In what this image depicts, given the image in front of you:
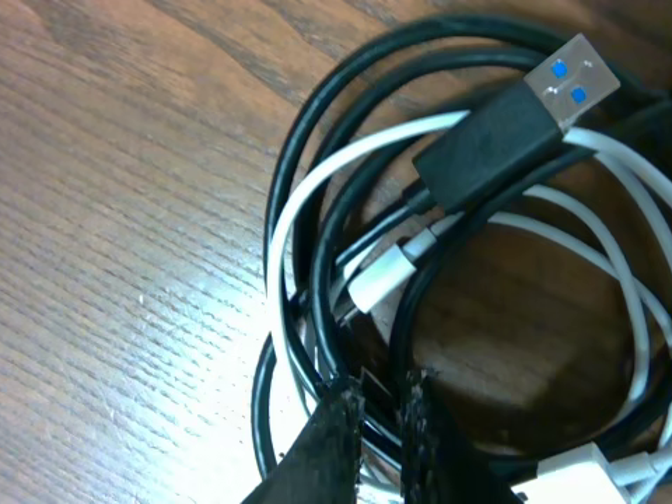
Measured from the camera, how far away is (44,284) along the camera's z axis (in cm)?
13.5

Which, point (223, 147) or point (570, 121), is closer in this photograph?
point (570, 121)

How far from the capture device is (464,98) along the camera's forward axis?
0.105 m

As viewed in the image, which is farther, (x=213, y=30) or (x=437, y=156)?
(x=213, y=30)

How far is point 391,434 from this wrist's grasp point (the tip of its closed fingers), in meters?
0.019

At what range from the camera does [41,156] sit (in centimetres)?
13.0

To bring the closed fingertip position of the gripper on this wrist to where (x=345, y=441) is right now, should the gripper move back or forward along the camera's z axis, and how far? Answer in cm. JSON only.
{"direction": "back", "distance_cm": 1.8}

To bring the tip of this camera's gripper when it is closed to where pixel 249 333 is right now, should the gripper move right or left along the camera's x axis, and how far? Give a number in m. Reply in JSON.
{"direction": "left", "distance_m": 0.030}

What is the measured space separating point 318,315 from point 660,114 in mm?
83

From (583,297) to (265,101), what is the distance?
92 mm

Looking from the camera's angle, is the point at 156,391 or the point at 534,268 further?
the point at 156,391

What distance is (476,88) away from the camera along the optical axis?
105 mm

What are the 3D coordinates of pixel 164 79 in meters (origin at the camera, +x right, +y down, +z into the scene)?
(-0.044, -0.044, 0.120)

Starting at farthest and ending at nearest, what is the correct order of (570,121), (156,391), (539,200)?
(156,391)
(539,200)
(570,121)

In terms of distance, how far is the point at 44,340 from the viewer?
0.449 ft

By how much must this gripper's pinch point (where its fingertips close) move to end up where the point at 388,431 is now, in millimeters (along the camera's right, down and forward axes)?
(5, 9, 15)

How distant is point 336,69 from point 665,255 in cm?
8.9

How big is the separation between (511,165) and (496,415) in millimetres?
64

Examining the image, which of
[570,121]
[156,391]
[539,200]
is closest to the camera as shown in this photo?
[570,121]

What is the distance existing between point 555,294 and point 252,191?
80 mm

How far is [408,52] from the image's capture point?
10.7cm

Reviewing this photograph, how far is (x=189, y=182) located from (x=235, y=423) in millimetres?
67

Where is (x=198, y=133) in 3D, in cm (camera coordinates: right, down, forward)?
(-3.5, -3.0, 12.0)

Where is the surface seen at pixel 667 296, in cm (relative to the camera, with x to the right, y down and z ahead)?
(7.9, 1.1, 10.1)

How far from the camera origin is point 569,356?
0.108 m

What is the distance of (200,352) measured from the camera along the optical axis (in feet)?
0.418

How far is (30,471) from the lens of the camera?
14.4 centimetres
